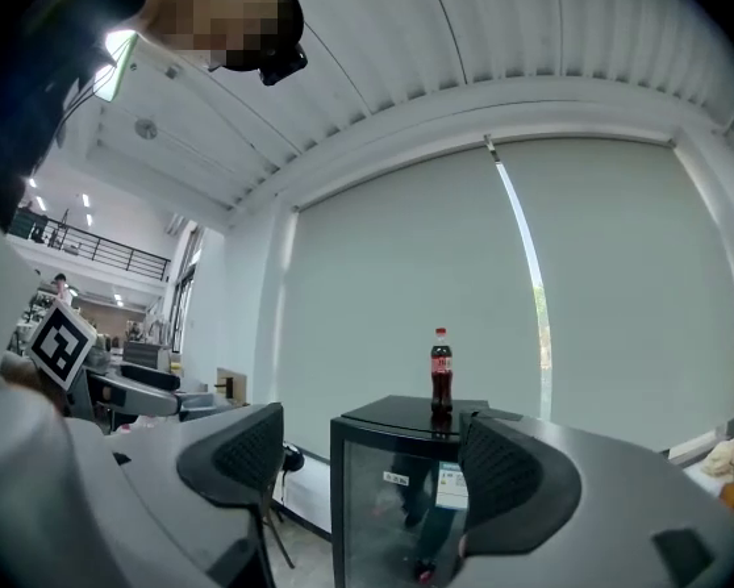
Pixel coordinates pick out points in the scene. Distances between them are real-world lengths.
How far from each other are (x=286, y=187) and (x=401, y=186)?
1.10m

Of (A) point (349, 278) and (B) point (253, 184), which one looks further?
(B) point (253, 184)

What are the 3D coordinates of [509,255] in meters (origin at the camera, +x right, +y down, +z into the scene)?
(0.700, -0.199, 0.853)

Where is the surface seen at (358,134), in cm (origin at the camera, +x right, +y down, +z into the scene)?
(-6.6, -118.8, 128.1)

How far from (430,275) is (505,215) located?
1.749 ft

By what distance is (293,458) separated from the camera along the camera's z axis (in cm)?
100.7

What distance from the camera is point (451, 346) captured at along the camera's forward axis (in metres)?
0.89

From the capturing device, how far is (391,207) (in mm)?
1279

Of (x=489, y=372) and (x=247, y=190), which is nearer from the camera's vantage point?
(x=489, y=372)

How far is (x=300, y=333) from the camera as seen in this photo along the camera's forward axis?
1386 millimetres

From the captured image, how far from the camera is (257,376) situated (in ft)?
4.16

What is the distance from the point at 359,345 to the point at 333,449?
0.73 meters

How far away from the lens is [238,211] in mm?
2018

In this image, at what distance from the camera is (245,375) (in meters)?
1.30

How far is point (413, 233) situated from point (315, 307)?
81.8 centimetres

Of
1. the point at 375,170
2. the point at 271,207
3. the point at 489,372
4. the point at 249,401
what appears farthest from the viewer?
the point at 271,207

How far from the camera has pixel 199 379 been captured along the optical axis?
1800mm

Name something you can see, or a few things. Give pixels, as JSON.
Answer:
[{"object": "fridge", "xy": [401, 522]}]
